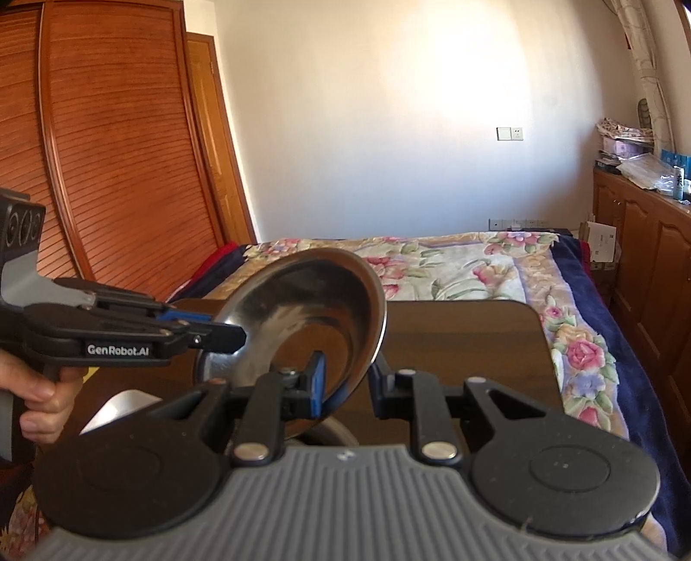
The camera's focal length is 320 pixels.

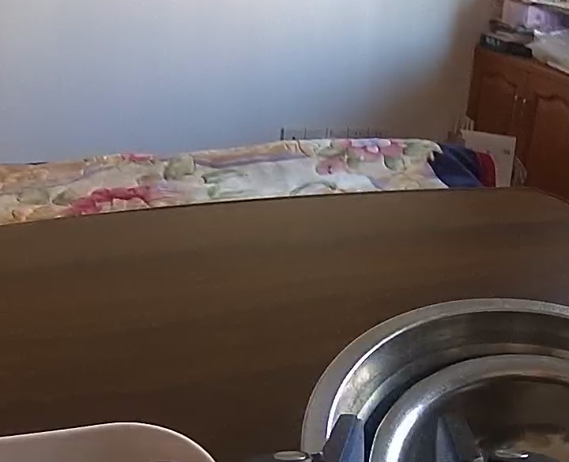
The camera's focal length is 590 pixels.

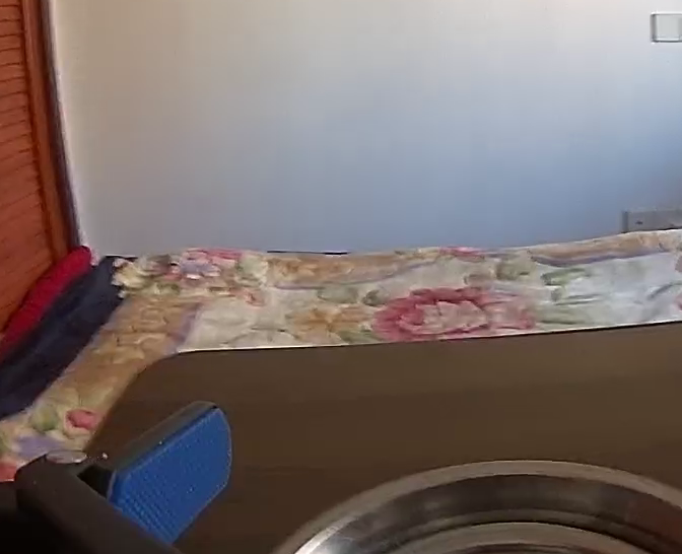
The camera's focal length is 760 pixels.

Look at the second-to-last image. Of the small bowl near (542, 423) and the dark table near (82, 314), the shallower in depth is the small bowl.
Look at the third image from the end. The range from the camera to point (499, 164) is 174 cm.
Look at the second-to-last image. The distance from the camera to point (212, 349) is 30 cm.
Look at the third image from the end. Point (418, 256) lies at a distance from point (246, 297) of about 109 cm.
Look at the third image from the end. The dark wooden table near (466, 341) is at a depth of 36 cm.
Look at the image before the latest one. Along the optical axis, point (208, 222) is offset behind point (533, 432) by 26 cm.
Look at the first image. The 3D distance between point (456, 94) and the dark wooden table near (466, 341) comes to 182 cm.
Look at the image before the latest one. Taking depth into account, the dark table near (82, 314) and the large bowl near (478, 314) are 23 cm apart.
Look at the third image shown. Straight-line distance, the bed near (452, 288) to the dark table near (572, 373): 86 cm.
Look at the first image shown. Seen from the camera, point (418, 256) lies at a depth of 124 cm.
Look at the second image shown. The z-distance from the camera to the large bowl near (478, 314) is 19 cm.
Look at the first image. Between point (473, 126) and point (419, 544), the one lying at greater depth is point (473, 126).
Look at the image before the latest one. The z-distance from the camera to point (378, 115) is 224 cm.
